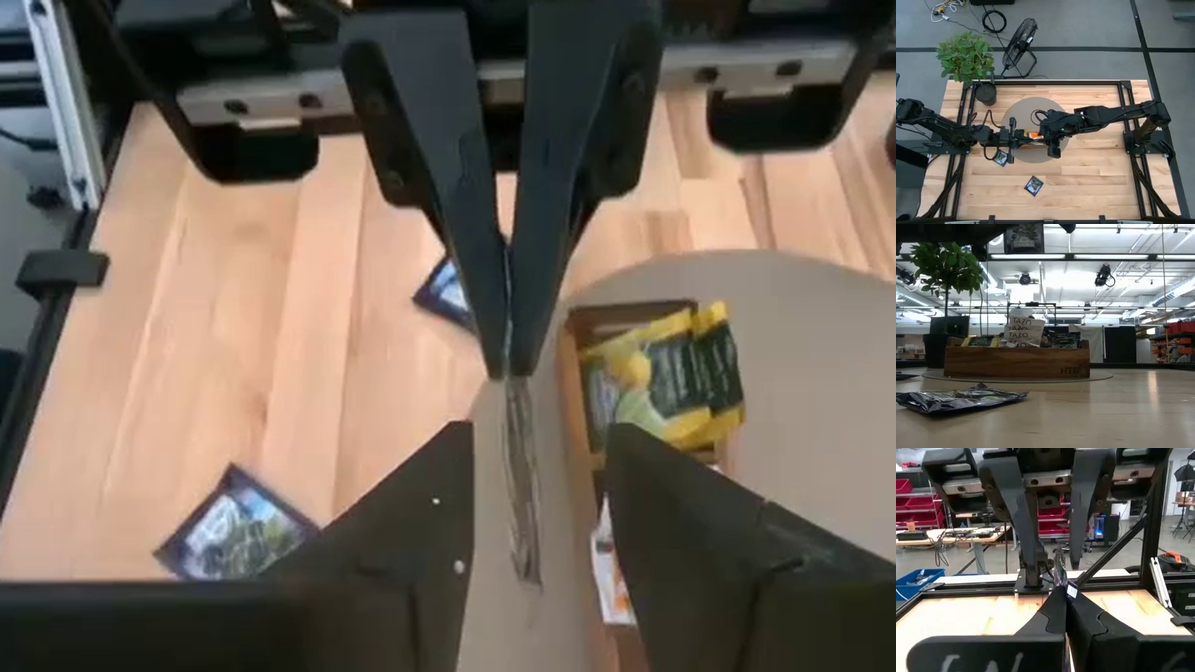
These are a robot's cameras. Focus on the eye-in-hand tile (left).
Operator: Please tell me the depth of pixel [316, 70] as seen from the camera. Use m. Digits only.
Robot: 0.169
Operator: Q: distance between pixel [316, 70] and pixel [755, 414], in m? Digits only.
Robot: 0.316
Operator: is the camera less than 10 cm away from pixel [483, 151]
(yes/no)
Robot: No
